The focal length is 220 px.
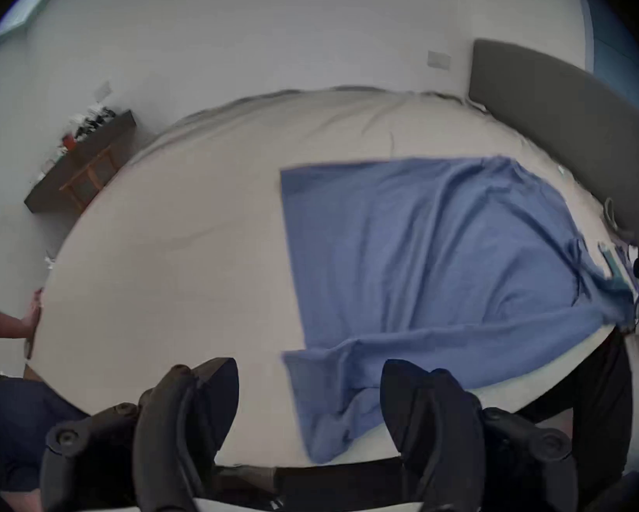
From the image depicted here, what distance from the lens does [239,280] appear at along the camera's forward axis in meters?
0.266

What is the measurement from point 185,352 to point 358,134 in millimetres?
604

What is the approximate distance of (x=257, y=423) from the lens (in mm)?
162

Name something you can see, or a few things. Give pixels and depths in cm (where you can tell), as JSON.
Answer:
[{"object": "dark shelf", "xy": [78, 167]}, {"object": "shirt", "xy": [415, 255], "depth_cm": 27.0}]

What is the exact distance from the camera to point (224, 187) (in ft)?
1.338

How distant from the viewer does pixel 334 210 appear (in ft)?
1.105

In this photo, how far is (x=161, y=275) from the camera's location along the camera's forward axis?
279mm

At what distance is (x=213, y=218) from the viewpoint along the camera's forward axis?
0.349 metres

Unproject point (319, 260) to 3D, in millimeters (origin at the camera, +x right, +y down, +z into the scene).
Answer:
(0, 5, 278)

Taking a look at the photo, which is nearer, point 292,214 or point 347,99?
point 292,214

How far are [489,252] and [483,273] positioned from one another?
0.149 ft

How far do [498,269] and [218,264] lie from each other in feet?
1.270

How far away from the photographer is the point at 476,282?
0.236m

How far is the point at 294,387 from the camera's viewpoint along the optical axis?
0.599ft

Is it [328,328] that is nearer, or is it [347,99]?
[328,328]

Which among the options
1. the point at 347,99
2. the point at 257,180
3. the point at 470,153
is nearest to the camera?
the point at 257,180

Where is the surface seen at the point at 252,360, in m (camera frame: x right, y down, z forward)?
(-0.068, 0.107, 0.203)

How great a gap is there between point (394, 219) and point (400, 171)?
0.152 m
